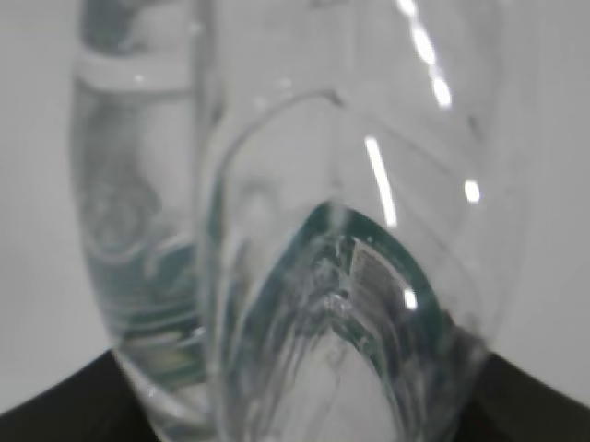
Question: So how far away from us is point (77,17) in this picture?
a: 6.5 inches
b: 10.6 inches
Answer: b

Question: So how far away from us is point (75,81) in this picture?
a: 7.1 inches
b: 10.3 inches
Answer: b

Question: What's the z-distance of point (21,306) from the camera?
a: 5.4 inches
b: 10.3 inches
Answer: b

